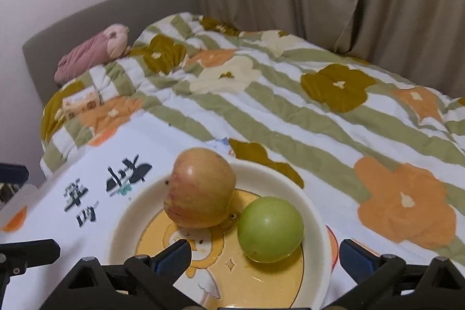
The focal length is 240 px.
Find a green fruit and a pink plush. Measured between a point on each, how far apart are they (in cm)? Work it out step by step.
Green fruit: at (271, 227), depth ≈ 18.5 cm
Pink plush: at (107, 46), depth ≈ 75.2 cm
Offset in the image plane ≈ 93.2 cm
Depth offset = 75.2 − 18.5 = 56.7 cm
Total distance = √(offset in the image plane² + depth offset²) = √(93.2² + 56.7²) = 109.1 cm
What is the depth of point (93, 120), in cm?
68.0
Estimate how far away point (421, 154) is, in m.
0.537
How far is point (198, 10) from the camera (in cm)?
129.6
